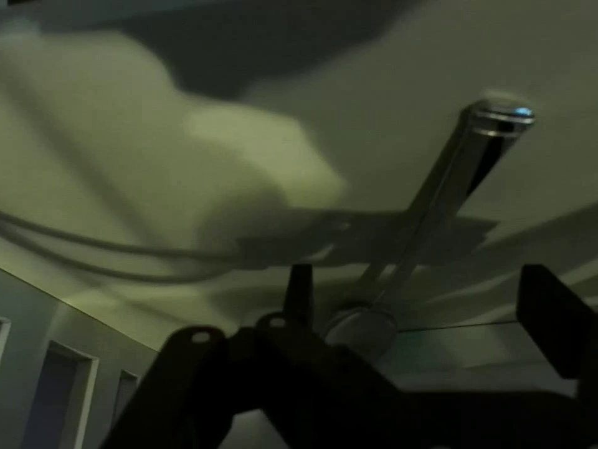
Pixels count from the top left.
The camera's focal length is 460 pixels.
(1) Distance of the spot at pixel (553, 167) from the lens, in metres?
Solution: 0.133
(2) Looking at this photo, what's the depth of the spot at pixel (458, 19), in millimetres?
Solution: 92
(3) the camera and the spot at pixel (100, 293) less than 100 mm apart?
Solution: no
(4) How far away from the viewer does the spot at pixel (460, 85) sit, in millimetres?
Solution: 107
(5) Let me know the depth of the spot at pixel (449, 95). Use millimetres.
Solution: 109
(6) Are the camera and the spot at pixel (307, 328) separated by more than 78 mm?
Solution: yes
